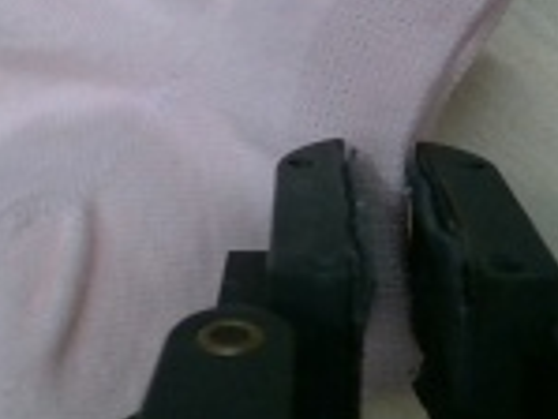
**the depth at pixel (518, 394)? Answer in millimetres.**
73 millimetres.

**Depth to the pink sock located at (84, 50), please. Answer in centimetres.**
I'd say 10.1 centimetres.

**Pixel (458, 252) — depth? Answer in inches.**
Roughly 3.0 inches from the viewpoint.

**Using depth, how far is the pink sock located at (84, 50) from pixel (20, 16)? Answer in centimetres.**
They're about 1.0 centimetres apart.

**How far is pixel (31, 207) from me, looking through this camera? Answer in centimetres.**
That's 9.6 centimetres.

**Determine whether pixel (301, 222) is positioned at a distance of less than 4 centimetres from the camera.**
Nope.

